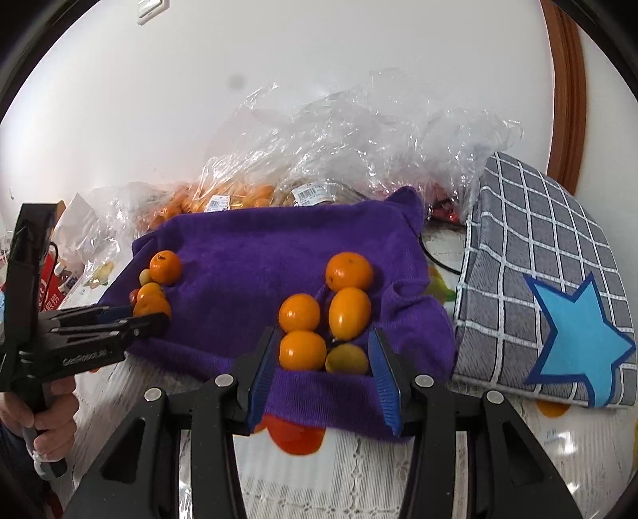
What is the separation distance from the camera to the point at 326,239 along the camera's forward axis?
0.933ft

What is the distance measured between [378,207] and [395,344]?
172 mm

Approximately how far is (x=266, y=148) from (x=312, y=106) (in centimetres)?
10.3

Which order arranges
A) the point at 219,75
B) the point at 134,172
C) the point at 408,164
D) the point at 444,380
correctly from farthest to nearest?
1. the point at 134,172
2. the point at 219,75
3. the point at 408,164
4. the point at 444,380

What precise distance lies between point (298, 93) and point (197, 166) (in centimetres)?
25.5

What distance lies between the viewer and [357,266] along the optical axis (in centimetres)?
20.4

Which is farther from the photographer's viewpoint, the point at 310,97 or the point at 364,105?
the point at 310,97

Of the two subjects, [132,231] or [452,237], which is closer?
[452,237]

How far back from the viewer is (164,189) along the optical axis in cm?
41.3

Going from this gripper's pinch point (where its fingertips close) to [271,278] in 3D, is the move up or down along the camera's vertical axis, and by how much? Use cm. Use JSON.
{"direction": "up", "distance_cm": 2.9}

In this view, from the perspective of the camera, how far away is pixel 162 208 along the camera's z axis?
37.2 centimetres

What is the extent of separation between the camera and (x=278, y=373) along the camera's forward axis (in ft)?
0.438

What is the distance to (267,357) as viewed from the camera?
0.296ft

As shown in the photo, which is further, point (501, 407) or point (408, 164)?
point (408, 164)

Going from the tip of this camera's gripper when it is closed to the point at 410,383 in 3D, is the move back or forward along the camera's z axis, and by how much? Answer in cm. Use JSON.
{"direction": "back", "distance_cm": 5.4}

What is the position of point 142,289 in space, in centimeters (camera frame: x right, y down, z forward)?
(-19.5, 2.0, 21.1)

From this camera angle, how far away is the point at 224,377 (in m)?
0.075

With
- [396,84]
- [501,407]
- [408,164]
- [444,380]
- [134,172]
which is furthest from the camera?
[134,172]

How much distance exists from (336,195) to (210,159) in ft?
0.858

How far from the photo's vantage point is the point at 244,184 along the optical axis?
0.363 m

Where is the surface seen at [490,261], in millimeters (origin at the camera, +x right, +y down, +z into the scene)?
(153, -9, 188)

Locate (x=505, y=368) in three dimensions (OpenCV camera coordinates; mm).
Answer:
(124, 66, 124)

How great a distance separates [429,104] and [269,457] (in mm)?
337

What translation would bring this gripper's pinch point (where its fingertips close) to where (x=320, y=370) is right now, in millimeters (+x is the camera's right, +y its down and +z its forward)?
(-3, 29, 25)

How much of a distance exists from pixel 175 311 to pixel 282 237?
15.4cm

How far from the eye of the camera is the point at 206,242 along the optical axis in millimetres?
316

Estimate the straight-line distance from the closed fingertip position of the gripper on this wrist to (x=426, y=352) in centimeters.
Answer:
6.1
